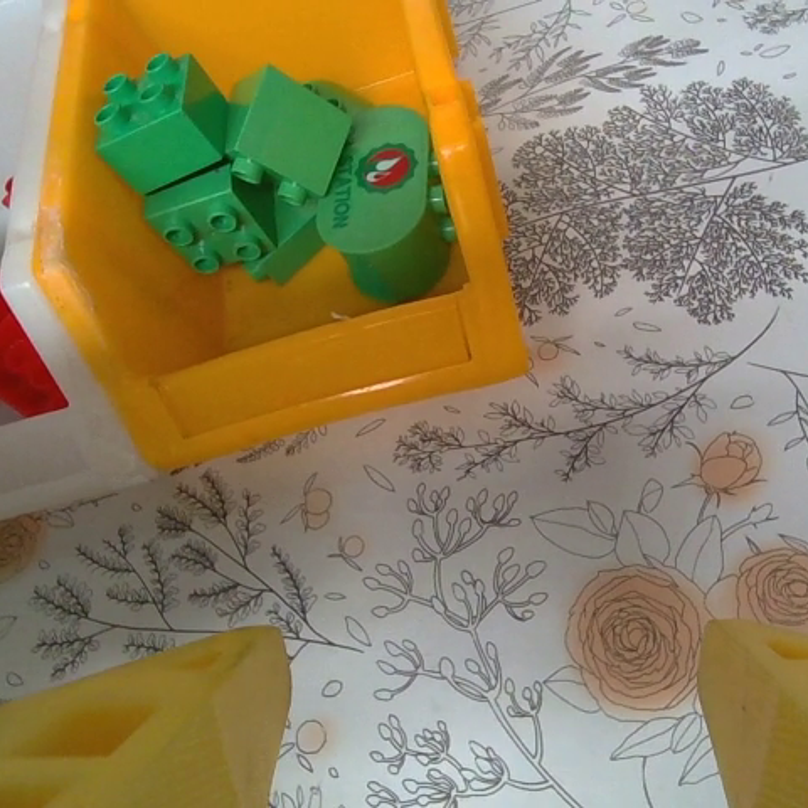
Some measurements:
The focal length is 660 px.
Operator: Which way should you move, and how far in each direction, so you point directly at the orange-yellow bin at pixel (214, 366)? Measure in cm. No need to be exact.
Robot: 8 cm left, 0 cm up.
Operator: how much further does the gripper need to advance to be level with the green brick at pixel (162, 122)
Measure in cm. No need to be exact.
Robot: About 14 cm.
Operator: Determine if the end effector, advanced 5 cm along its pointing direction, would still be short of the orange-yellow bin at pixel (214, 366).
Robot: Yes.
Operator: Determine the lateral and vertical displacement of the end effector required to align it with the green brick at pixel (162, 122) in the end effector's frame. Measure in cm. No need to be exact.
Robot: 9 cm left, 7 cm up.
